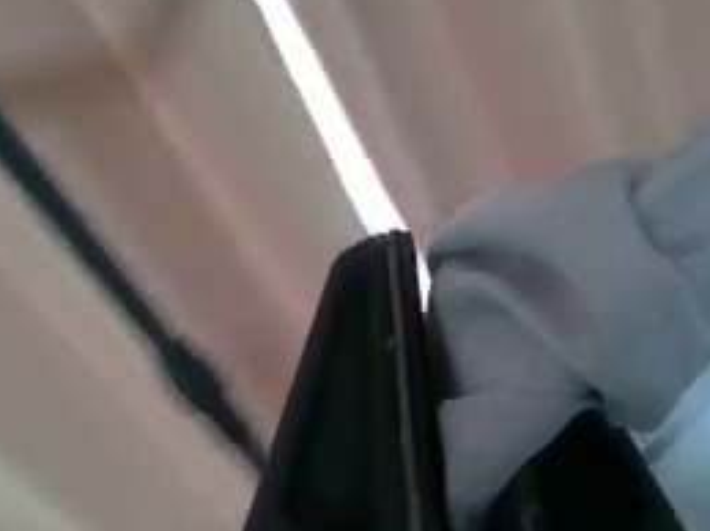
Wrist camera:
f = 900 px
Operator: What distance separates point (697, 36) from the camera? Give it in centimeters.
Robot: 75.1 cm
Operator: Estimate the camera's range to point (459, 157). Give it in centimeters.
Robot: 74.0 cm
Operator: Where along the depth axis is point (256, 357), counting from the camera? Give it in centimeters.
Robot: 83.1 cm
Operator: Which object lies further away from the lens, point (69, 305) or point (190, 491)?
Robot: Point (190, 491)
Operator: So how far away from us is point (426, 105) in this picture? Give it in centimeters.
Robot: 70.6 cm
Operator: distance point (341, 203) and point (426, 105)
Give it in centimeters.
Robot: 10.3 cm
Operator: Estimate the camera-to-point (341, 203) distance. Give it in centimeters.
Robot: 72.1 cm
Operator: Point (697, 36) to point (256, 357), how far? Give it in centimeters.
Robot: 47.7 cm
